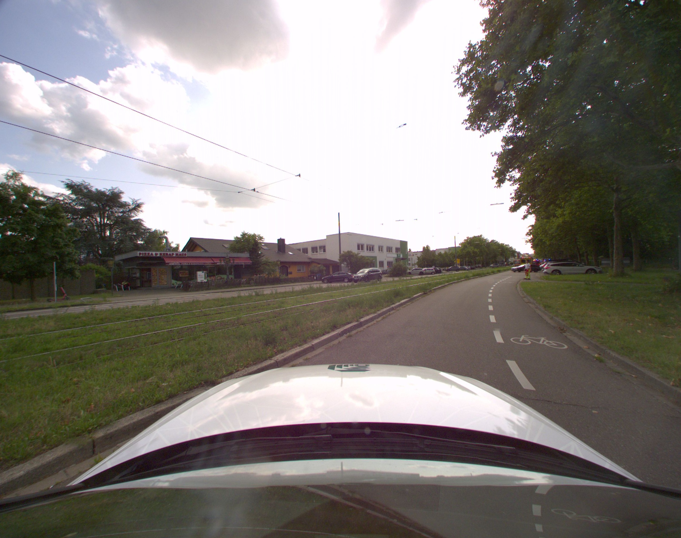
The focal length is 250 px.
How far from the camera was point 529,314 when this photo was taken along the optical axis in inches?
301

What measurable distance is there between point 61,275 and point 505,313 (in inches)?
1175

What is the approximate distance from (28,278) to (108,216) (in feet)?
99.1

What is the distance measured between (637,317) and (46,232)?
32.3 meters

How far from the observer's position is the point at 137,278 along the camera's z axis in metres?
27.4

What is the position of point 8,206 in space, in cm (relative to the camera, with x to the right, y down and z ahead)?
(-2378, -423, 1796)

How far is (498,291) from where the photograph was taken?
45.0 ft

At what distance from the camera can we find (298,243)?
62899mm

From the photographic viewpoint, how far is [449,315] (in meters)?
7.60

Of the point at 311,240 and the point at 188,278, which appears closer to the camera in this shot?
the point at 188,278

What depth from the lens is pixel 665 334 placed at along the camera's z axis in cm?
487

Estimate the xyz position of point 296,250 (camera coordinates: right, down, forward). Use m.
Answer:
(-9.99, -3.48, 52.33)

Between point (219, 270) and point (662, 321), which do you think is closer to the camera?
point (662, 321)

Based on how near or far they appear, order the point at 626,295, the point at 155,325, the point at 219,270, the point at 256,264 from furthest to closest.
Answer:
the point at 219,270 > the point at 256,264 > the point at 626,295 > the point at 155,325

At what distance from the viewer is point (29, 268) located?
66.4 ft

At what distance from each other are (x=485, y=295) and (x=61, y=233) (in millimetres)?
29588

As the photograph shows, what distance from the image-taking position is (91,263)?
35356mm

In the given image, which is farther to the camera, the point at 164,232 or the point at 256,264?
the point at 164,232

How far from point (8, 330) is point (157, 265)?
2346cm

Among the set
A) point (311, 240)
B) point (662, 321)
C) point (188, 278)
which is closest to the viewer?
point (662, 321)

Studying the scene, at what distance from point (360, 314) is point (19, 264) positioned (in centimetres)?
2520

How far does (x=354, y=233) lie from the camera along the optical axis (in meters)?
54.7

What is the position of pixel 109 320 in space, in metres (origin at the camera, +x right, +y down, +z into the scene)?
(-8.18, 1.82, 8.84)
